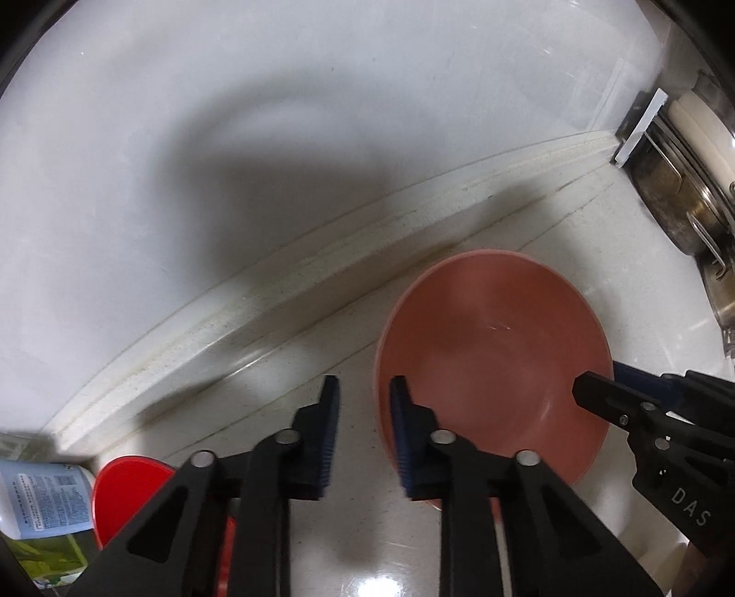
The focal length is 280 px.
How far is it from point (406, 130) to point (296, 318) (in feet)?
0.337

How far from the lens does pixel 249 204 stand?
86 millimetres

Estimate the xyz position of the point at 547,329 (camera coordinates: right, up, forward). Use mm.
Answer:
(99, -10, 130)

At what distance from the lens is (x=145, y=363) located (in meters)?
0.108

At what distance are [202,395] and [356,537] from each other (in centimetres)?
12.1

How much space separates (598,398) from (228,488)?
5.68 inches

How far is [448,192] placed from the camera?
137mm

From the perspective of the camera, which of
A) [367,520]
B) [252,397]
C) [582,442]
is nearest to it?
[582,442]

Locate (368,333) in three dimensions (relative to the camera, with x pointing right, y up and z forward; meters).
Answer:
(0.002, -0.012, 0.160)

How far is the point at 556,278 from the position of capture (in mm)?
116

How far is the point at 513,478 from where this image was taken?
0.203ft

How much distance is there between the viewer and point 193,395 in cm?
14.3

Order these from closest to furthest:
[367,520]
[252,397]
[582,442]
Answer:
[582,442] → [367,520] → [252,397]

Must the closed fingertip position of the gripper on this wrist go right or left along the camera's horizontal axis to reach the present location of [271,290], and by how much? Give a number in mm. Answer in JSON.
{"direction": "left", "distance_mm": 42}

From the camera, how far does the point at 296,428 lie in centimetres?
8.6

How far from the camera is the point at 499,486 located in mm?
64

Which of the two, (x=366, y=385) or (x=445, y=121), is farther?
(x=366, y=385)

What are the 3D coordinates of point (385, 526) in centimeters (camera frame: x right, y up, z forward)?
(1.2, -11.6, 12.1)

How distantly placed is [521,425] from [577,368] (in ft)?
0.145

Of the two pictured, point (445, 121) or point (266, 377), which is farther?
point (266, 377)

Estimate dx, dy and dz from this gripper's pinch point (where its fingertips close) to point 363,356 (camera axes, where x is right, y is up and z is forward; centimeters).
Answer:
(0.0, 1.0, 2.5)

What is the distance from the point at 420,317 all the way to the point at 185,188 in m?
0.107

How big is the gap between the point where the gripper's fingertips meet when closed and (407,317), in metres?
0.039

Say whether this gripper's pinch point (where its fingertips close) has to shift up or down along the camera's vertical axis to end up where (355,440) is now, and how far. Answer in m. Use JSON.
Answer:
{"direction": "down", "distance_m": 0.033}

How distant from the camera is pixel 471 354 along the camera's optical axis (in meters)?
0.143

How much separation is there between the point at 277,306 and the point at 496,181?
146 mm
